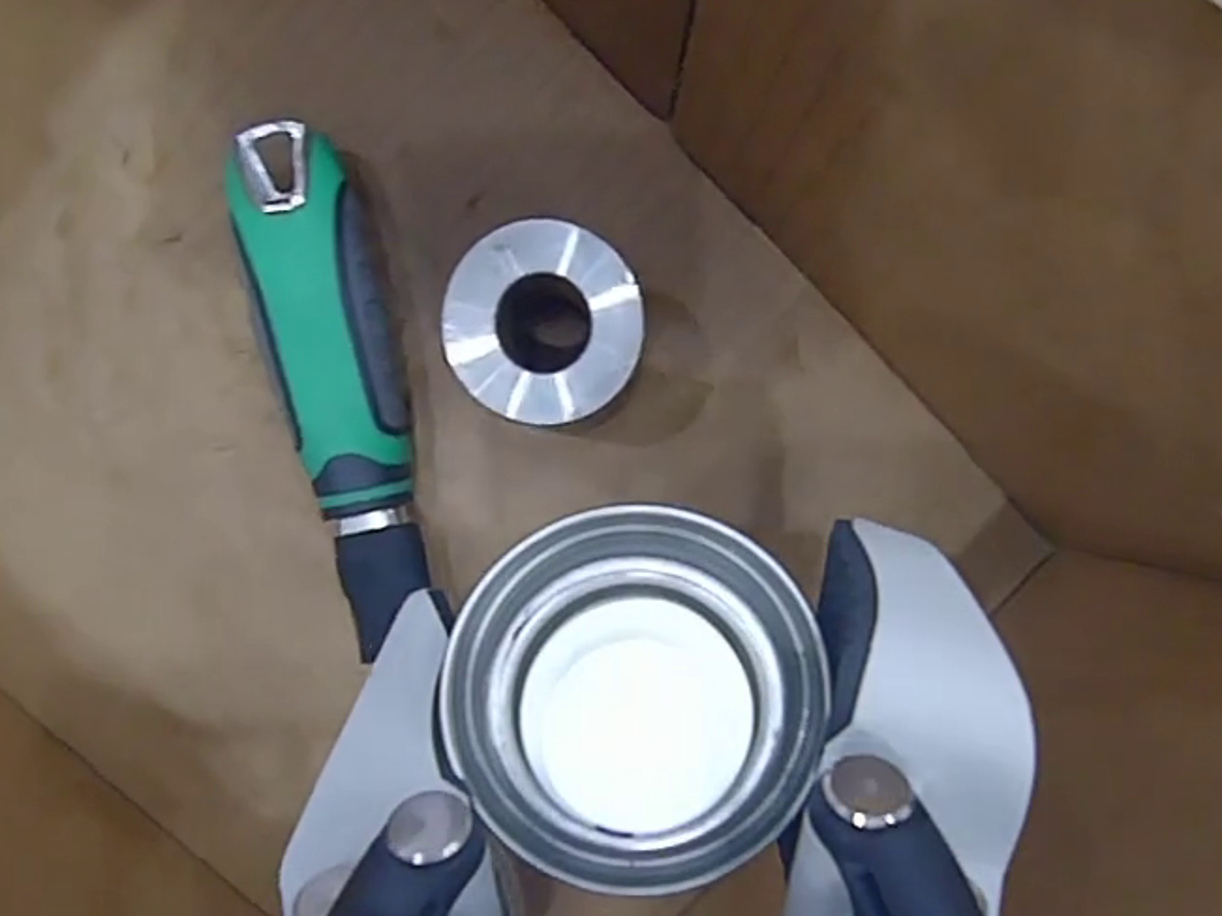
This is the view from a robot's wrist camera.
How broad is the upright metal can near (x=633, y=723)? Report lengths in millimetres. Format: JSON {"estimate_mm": 39}
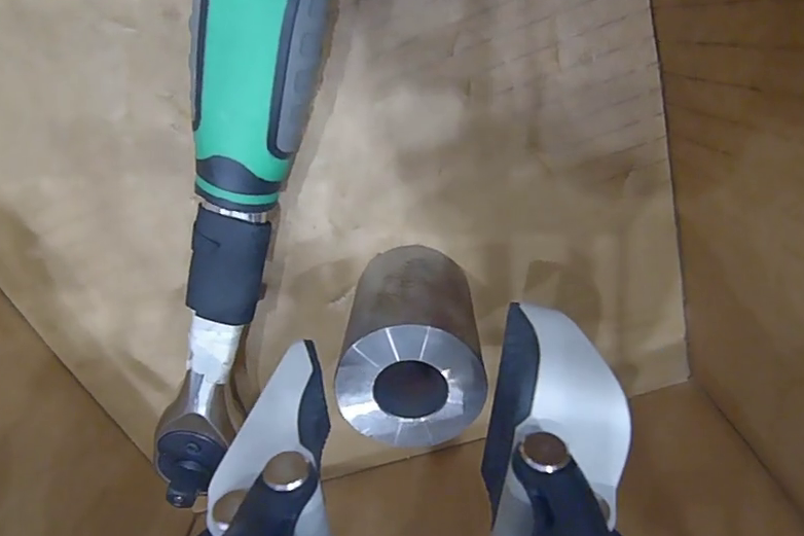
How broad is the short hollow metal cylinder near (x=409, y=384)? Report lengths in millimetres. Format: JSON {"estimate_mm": 33}
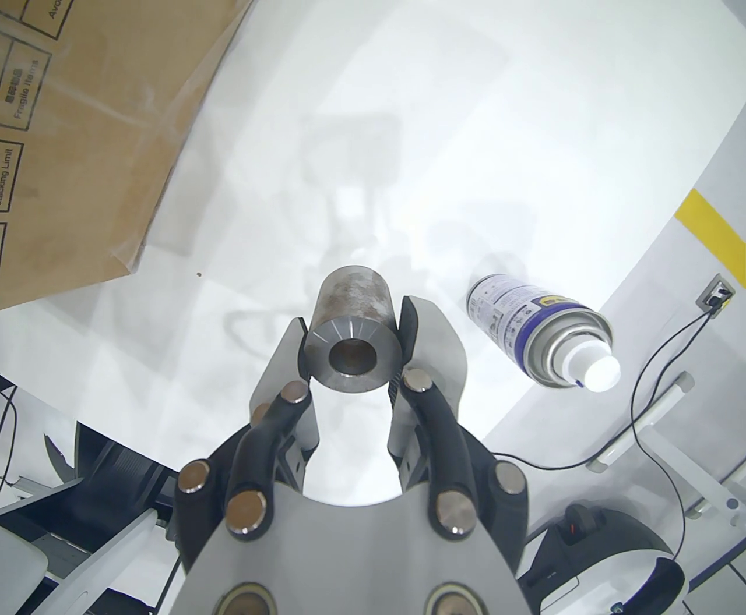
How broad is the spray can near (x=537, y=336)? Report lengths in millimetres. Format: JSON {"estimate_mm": 47}
